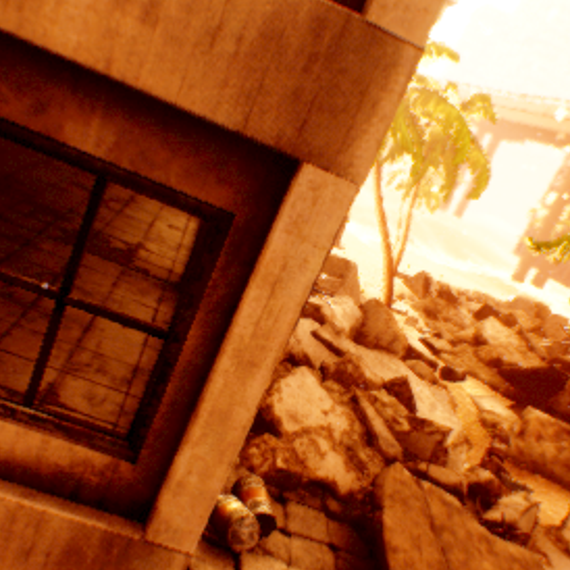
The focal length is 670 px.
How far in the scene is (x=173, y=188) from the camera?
338 cm

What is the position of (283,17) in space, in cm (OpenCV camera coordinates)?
(-1, -117, 307)

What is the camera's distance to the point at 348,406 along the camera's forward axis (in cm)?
1394

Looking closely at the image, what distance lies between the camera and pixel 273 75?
10.3 ft

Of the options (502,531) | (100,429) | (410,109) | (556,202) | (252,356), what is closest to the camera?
(252,356)

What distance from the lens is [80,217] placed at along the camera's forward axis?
983cm

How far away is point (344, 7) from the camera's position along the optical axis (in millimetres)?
3206

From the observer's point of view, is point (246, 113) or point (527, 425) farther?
point (527, 425)

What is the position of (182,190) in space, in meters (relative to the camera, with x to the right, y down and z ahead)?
(-0.52, -0.46, 3.38)

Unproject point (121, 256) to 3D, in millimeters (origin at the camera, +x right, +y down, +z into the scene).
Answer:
(-2177, -339, 8878)

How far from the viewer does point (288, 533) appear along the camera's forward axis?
1066cm

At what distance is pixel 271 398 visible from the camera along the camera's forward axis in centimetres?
1307

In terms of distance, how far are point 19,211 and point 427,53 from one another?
1995 centimetres

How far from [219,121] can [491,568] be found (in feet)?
33.7

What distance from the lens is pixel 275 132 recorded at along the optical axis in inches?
126

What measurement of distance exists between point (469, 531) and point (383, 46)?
1012 cm

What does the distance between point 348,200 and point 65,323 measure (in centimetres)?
385

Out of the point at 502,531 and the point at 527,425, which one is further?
the point at 527,425

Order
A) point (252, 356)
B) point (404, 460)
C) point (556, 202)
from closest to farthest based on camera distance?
point (252, 356)
point (404, 460)
point (556, 202)

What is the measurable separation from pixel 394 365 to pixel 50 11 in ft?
55.5

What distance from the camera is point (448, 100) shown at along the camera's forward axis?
25885mm

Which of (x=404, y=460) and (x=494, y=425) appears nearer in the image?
(x=404, y=460)

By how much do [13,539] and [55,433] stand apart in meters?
0.68
